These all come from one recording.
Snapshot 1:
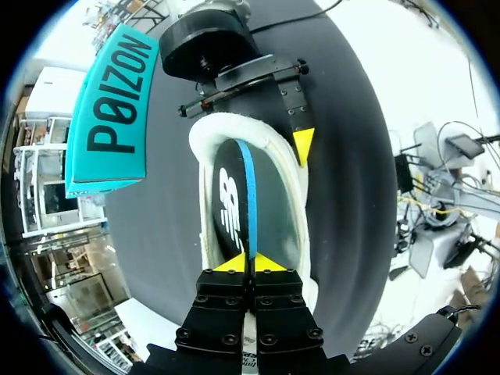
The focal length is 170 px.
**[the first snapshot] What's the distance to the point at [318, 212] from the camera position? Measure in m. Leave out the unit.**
0.174

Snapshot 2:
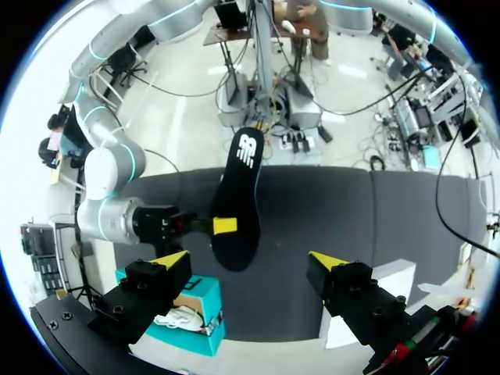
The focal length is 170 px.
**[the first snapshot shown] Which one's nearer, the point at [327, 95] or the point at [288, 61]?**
point at [288, 61]

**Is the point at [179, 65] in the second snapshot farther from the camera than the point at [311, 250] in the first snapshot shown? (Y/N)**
Y

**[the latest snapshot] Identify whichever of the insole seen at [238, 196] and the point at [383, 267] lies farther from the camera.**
point at [383, 267]

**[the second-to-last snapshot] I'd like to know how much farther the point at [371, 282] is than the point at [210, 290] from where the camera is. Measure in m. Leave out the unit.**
0.077

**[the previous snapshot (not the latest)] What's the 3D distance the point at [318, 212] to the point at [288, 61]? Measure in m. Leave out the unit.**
0.158

